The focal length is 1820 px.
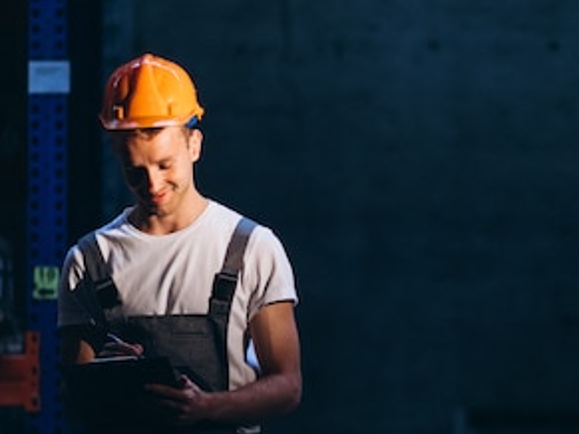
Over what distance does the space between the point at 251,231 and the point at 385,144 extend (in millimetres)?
7481

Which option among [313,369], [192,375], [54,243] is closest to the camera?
[192,375]

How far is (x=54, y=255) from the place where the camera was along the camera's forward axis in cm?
705

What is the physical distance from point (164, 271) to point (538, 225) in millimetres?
7649

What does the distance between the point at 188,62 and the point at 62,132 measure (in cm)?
477

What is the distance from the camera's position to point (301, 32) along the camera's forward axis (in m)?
11.9

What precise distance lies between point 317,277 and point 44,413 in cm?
476

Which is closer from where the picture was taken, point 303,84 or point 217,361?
point 217,361

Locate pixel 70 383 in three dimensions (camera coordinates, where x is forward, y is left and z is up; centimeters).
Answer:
(441, 53, -40)

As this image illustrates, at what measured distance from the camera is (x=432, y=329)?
38.6 ft

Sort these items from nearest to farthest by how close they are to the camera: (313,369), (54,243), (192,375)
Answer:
(192,375), (54,243), (313,369)

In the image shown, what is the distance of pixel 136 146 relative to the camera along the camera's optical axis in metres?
4.48

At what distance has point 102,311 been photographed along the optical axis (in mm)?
4529

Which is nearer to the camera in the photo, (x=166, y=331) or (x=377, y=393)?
(x=166, y=331)

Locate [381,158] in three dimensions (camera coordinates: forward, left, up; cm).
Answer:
(1187, -59, 38)

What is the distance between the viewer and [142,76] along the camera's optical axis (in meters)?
4.59

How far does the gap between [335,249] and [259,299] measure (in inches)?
290

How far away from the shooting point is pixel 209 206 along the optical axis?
4556mm

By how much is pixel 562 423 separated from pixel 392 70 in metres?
2.67

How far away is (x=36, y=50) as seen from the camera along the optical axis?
23.3ft

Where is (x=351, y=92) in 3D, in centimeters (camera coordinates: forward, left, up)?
(1189, -40, 81)

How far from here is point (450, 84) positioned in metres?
11.9

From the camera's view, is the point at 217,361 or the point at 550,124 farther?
the point at 550,124
